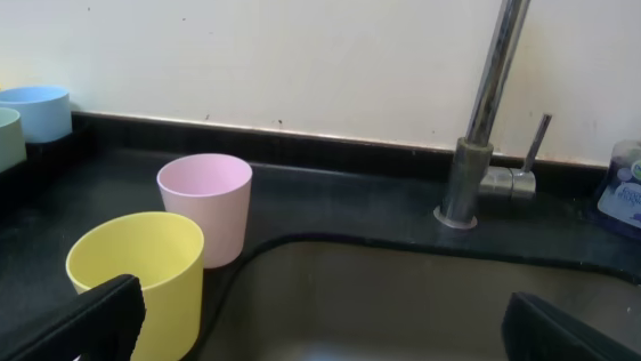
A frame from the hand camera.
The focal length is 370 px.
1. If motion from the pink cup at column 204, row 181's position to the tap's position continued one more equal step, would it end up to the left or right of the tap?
Right.
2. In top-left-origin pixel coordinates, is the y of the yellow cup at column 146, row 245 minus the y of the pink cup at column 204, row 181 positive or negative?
Positive.
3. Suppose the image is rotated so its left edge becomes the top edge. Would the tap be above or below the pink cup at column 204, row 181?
Below.
